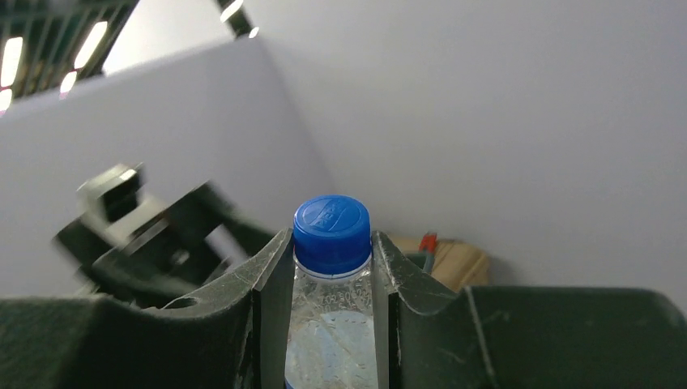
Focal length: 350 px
(1) At what distance from the camera does the spot at pixel <264, 340> appear?
(A) 0.090 metres
(B) 0.048 metres
(C) 0.014 metres
(D) 0.026 metres
Solution: (A) 0.090 metres
(2) Estimate the camera's range to the spot at pixel <618, 222>.
(A) 1.541 metres
(B) 0.409 metres
(C) 0.636 metres
(D) 0.990 metres
Solution: (C) 0.636 metres
(3) Which is nearer to us in this shot, the spot at pixel <268, 361> or the spot at pixel <537, 78>?
(A) the spot at pixel <268, 361>
(B) the spot at pixel <537, 78>
Solution: (A) the spot at pixel <268, 361>
